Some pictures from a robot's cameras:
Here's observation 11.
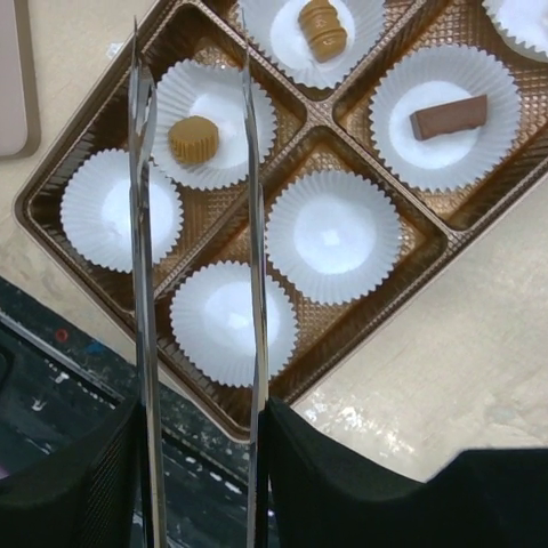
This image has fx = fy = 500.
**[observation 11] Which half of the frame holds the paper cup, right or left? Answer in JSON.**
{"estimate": "right"}

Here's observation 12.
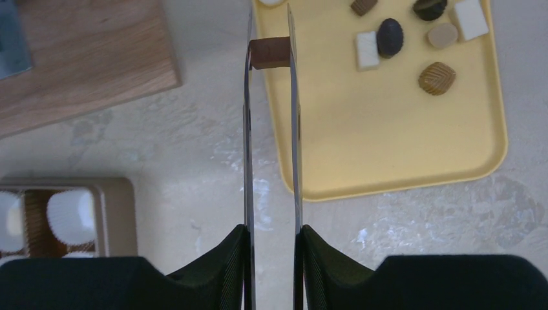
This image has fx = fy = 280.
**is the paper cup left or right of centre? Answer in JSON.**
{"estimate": "left"}

